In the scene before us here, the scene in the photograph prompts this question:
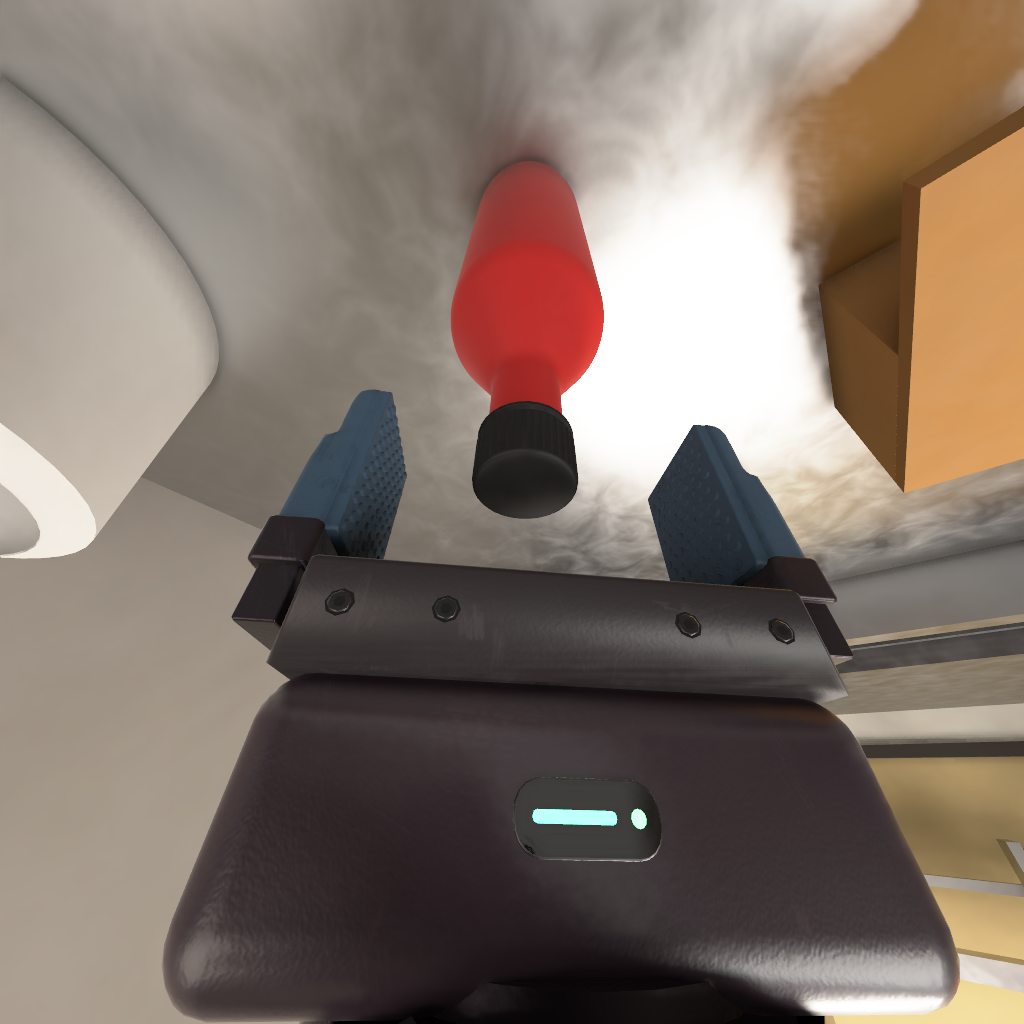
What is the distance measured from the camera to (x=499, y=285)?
0.452ft

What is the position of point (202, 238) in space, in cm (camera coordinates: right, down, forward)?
(-22.5, -19.9, 26.6)

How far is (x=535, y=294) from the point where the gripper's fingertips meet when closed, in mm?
59

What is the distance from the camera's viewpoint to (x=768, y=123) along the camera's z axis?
0.212 m

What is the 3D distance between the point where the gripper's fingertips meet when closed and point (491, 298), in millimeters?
63

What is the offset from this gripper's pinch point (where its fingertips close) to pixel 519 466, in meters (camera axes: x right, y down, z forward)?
(-0.007, 0.008, -0.027)

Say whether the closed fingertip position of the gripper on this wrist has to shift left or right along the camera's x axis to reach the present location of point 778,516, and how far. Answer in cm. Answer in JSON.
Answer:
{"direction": "right", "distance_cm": 6.0}

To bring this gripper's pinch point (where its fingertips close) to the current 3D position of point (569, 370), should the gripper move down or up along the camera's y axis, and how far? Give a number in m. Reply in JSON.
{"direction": "up", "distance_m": 0.035}

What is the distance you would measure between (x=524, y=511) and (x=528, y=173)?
0.682ft

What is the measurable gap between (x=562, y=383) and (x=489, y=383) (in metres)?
0.028

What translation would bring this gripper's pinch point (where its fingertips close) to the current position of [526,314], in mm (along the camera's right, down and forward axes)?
(-4, -51, 4)

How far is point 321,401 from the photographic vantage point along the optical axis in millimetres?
376

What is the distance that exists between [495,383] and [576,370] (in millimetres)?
40

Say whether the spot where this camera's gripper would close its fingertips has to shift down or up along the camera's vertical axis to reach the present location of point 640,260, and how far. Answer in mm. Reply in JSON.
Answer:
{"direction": "up", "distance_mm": 164}

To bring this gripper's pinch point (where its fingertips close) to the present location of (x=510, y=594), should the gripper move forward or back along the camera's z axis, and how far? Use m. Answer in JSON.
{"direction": "back", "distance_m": 0.064}

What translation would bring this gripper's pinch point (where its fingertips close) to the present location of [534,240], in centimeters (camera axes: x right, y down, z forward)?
(0.0, -8.3, 1.1)

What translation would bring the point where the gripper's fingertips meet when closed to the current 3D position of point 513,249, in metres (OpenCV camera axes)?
(-0.008, -0.079, 0.009)

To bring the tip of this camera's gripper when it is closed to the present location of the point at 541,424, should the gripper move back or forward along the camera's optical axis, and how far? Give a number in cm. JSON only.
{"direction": "back", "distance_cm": 2.5}

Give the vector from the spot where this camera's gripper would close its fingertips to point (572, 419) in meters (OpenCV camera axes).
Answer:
(0.055, -0.076, 0.256)

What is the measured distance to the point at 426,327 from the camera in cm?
31.3
